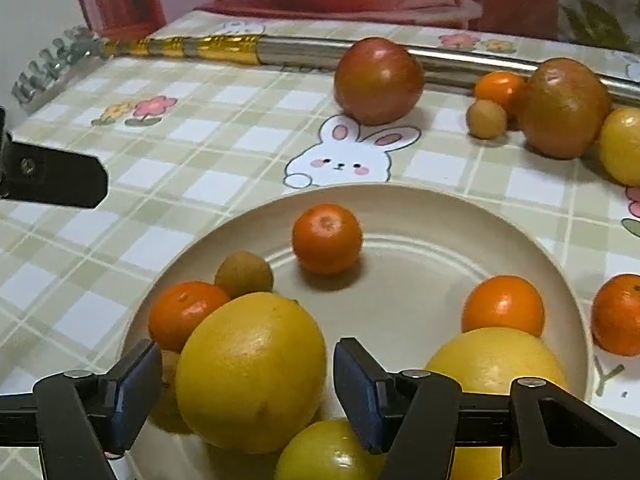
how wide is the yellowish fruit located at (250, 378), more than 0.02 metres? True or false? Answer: True
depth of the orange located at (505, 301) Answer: ~19.1 centimetres
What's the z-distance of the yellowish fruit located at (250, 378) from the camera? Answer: ~16.2 centimetres
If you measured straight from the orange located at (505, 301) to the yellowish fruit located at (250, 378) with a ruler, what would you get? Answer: ~10.7 centimetres
